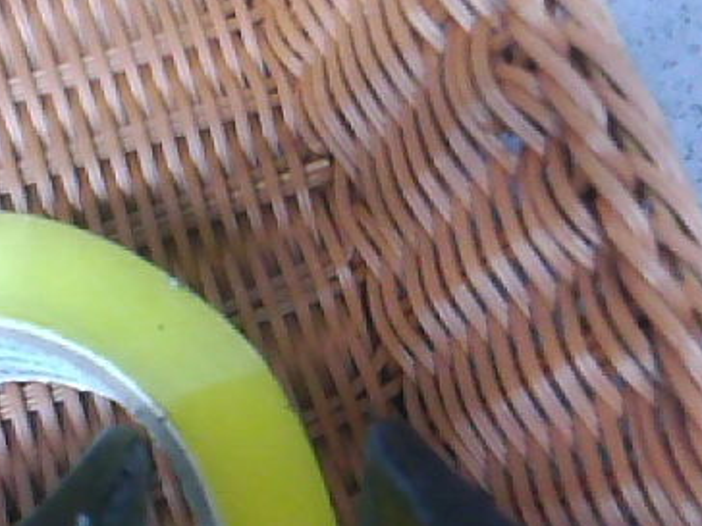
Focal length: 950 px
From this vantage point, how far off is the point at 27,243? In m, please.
~0.131 metres.

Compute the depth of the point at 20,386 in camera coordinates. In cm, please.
~17.8 centimetres.

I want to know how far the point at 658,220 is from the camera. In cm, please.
~13.9 centimetres.

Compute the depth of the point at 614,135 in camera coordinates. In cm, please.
~14.3 centimetres.

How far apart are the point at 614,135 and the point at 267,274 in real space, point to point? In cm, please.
~7.4 centimetres.

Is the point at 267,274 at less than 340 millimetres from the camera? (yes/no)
Yes.

